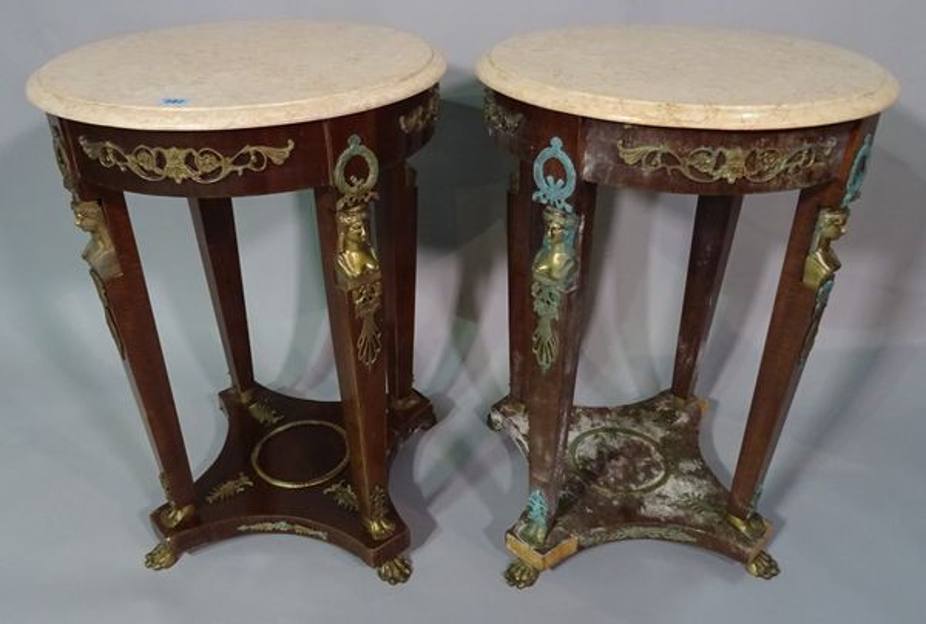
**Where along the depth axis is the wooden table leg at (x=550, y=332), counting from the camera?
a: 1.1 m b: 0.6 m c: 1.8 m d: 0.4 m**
c

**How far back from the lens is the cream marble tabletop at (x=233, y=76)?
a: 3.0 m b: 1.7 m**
b

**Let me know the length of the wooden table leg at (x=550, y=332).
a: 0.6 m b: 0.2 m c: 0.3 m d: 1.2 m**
a

